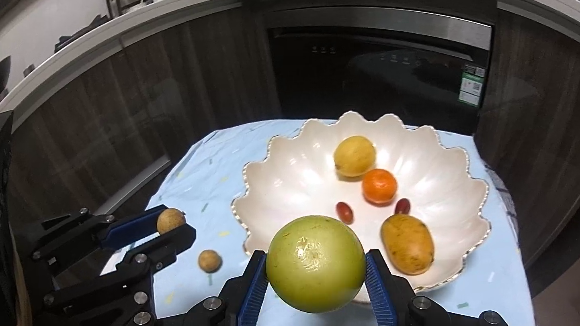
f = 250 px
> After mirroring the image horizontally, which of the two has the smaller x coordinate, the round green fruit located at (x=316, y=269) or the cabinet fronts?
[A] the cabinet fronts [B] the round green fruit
B
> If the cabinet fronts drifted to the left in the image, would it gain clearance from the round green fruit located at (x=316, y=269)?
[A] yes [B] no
A
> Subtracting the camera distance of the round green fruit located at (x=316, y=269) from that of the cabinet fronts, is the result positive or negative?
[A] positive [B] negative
A
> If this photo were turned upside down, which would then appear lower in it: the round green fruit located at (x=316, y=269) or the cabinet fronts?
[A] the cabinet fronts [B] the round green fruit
A
